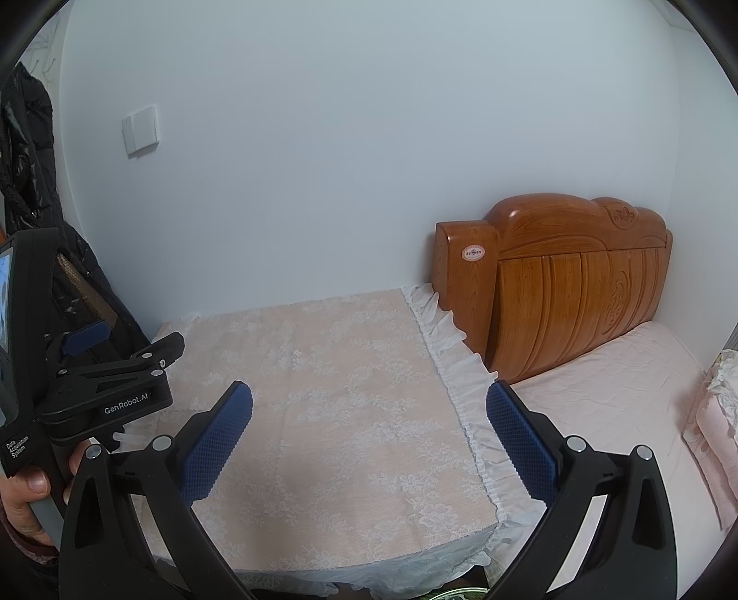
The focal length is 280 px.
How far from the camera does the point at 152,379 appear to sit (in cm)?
13.0

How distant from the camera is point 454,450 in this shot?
380 mm

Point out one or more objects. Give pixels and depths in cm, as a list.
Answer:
- bed [599, 406]: 68.0 cm

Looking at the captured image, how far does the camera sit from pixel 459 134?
52.0cm

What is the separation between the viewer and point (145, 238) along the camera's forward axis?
1.667ft

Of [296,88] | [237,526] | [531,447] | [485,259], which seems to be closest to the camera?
[531,447]

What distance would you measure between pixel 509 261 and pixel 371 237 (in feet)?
1.096

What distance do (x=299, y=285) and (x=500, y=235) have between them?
0.491 meters

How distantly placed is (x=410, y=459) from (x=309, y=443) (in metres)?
0.158

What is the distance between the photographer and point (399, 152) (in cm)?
53.1

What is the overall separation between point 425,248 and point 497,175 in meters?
0.263

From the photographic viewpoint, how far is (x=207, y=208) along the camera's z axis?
1.689ft

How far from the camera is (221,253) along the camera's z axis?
580 millimetres

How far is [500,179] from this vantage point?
59.7 cm

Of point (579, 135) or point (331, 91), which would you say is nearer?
point (331, 91)

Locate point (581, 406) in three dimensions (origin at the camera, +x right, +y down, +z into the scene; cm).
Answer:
(70.5, 33.6, 70.1)

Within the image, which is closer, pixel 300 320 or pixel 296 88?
pixel 296 88

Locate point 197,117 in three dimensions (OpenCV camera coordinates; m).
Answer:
(-0.338, -0.370, 0.397)
